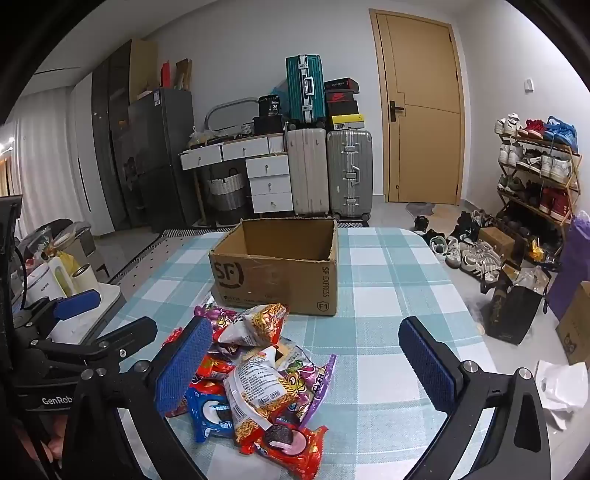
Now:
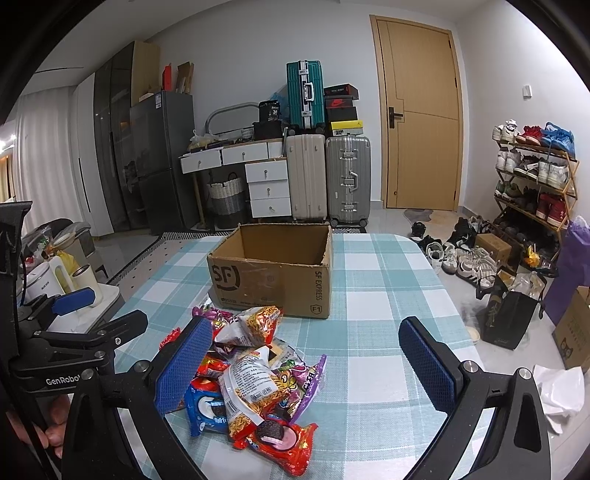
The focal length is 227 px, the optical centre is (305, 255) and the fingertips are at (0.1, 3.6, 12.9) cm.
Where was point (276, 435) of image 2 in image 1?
[285, 439]
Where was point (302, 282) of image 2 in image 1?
[309, 278]
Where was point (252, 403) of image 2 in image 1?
[259, 407]
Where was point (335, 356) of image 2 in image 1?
[344, 354]
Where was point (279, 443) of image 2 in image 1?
[288, 448]
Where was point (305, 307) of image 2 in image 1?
[311, 304]
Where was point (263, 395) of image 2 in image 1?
[271, 399]
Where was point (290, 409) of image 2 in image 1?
[299, 412]
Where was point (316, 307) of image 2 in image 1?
[323, 303]
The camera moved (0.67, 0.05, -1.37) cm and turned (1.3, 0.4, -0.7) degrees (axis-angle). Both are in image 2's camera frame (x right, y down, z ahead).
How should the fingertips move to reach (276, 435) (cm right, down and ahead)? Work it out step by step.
Same point in image 1: (285, 439)
Lens distortion: too large to triangulate
Estimated depth ≈ 18.0 cm
Right of the camera ≈ -3.0 cm
Down from the camera ≈ 18.8 cm
From the fingertips = (right, down, depth) - fingertips = (-3.0, 18.8, 18.0) - (0.1, 3.6, 12.9) = (-3.1, 15.2, 5.1) cm
Between the fingers? no
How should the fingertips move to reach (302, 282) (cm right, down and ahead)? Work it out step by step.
Same point in image 1: (309, 278)
Lens distortion: small
Corrected for the turn = (309, 278) rotated by (-1.3, -0.4, 0.7) degrees = (307, 283)
Disparity in x = 307 - 302 = 5 px, too small to triangulate
Estimated depth ≈ 35.0 cm
Right of the camera ≈ -0.4 cm
Down from the camera ≈ 4.3 cm
From the fingertips = (right, down, depth) - fingertips = (-0.4, 4.3, 35.0) - (0.1, 3.6, 12.9) = (-0.5, 0.7, 22.1) cm
Between the fingers? no
